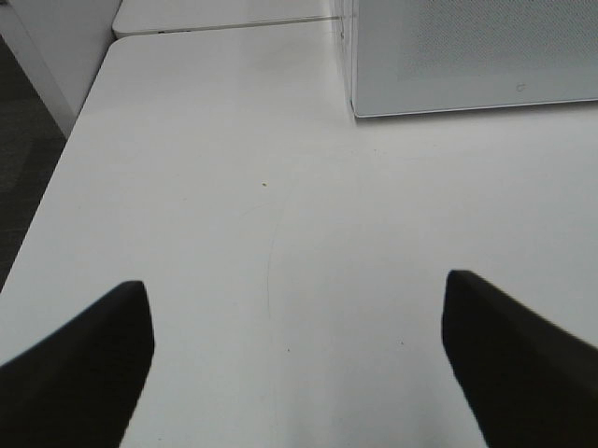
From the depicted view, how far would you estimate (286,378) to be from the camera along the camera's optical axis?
36.5cm

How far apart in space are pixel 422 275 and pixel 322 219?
112mm

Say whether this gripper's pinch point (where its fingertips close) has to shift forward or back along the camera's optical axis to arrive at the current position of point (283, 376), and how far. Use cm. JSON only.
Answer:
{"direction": "forward", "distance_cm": 24.6}

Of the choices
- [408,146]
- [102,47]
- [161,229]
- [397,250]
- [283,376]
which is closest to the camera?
[283,376]

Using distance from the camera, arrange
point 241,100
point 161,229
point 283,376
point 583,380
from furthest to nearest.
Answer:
point 241,100, point 161,229, point 283,376, point 583,380

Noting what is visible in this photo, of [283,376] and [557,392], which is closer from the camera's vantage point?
[557,392]

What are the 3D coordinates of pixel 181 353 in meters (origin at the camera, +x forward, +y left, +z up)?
(0.387, 0.097, -0.125)

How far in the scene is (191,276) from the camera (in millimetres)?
435

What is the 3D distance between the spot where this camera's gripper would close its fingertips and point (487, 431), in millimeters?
49

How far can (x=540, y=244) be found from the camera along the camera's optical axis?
0.42m

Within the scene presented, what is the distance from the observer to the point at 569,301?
1.262 ft

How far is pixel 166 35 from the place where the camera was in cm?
72.5

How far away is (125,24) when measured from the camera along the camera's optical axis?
0.76 meters

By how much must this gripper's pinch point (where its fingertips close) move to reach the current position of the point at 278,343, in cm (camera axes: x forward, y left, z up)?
(26.4, 1.5, -8.5)

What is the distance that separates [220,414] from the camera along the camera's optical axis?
35.3 centimetres

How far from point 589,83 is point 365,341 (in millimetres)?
374

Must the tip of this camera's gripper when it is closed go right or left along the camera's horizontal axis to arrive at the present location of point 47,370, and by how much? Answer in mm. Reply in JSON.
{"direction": "left", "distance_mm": 42}

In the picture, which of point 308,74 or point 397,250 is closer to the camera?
point 397,250

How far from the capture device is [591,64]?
1.580 ft

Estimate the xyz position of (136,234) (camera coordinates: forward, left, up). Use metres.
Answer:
(0.474, 0.164, -0.032)

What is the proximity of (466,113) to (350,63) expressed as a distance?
15.5cm

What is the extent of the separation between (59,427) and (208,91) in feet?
1.91

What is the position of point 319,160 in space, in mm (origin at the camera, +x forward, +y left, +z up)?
(519, -25, 49)

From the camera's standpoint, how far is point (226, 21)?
0.73 metres

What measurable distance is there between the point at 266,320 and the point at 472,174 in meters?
0.26

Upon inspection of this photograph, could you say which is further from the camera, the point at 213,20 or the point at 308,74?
the point at 213,20

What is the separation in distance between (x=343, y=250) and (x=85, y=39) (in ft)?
1.59
